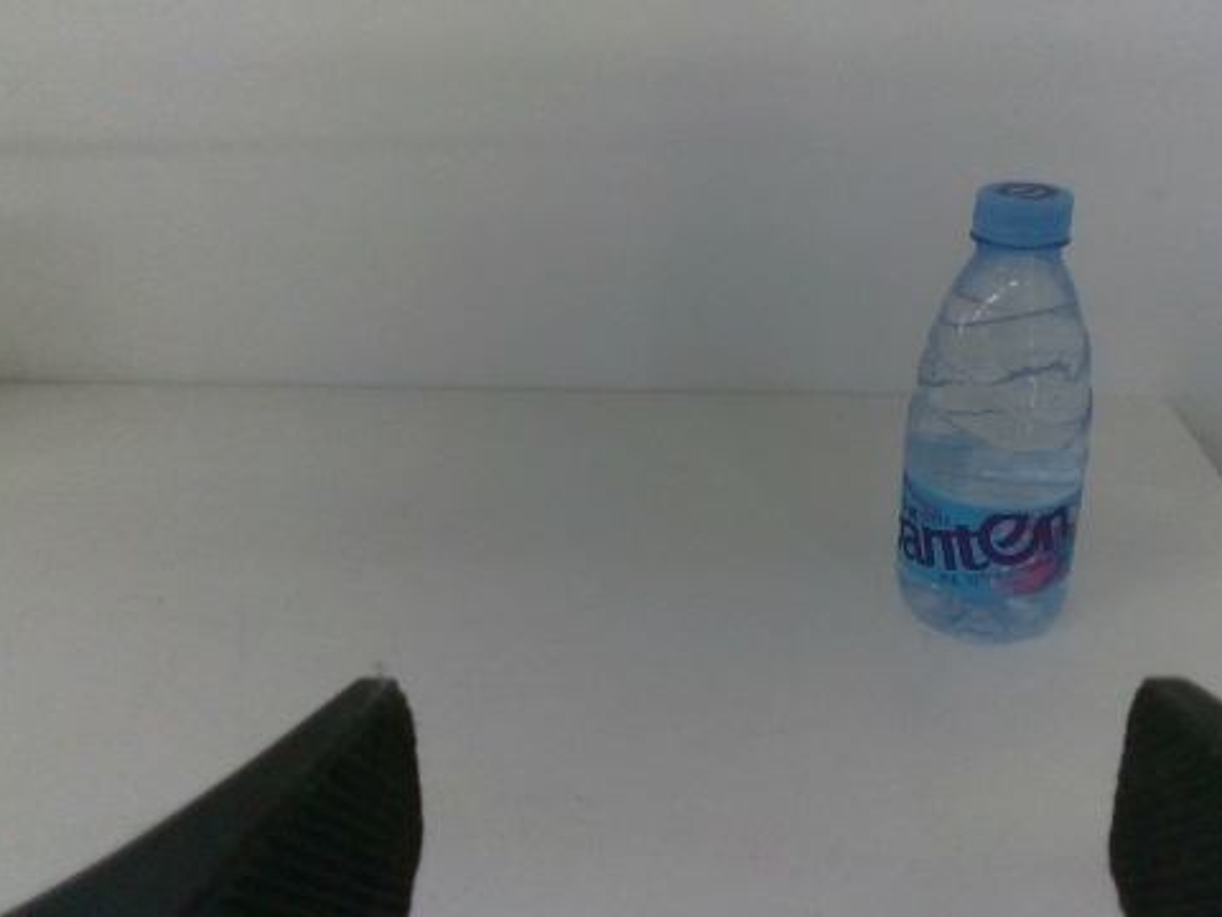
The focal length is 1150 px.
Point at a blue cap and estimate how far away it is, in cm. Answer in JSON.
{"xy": [1022, 207], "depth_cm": 37.8}
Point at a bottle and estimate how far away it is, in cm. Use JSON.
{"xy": [999, 416], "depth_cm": 40.3}
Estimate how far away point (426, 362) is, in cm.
65.7
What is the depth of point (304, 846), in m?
0.090
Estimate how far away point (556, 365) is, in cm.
65.3
